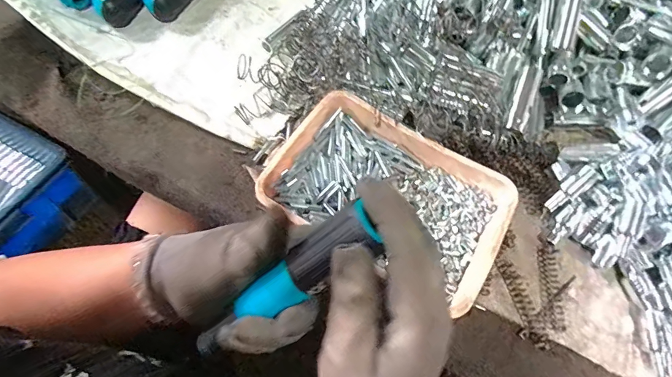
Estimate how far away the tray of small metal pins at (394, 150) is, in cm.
35.9
